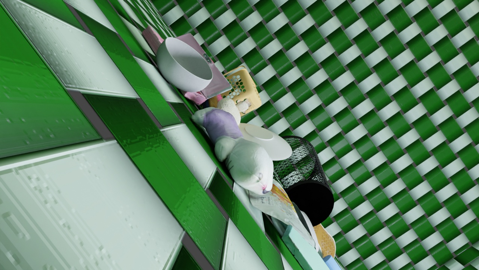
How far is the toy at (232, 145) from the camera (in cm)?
71.5
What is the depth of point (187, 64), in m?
0.74
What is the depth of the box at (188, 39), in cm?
91.5
